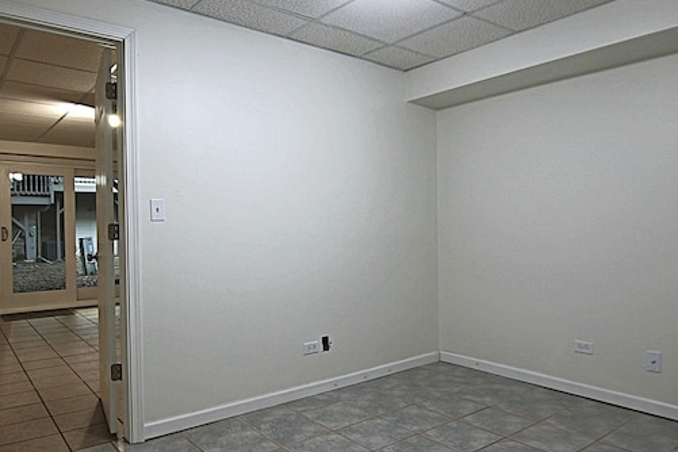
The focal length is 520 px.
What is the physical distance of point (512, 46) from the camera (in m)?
3.45

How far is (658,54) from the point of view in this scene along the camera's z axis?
3.12 m

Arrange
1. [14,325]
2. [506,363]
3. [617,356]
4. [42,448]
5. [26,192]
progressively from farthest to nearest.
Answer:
[26,192], [14,325], [506,363], [617,356], [42,448]

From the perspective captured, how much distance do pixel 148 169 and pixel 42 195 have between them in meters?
6.16

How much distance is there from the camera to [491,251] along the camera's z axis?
4.06 meters

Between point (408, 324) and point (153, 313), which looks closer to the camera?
point (153, 313)

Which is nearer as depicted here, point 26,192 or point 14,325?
point 14,325

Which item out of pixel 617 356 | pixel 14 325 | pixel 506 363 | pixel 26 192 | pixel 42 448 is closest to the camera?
pixel 42 448

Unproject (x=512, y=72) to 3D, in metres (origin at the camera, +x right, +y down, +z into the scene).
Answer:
(1.14, -1.01, 3.47)

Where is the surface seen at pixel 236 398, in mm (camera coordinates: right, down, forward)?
(-638, 1072, 3178)

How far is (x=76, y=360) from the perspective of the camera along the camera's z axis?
15.4ft

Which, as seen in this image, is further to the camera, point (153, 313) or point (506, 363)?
point (506, 363)

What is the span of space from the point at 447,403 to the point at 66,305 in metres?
6.65

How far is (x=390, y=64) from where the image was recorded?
4.02m

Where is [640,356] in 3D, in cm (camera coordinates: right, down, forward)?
(188, 81, 320)

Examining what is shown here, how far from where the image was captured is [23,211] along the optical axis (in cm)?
777

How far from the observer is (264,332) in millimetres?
3327

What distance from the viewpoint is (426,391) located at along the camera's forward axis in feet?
11.9

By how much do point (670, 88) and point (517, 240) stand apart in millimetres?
1355

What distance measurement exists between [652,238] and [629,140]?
24.8 inches

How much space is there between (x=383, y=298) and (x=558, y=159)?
1612mm

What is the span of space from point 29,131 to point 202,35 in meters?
4.79

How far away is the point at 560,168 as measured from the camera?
3619 mm
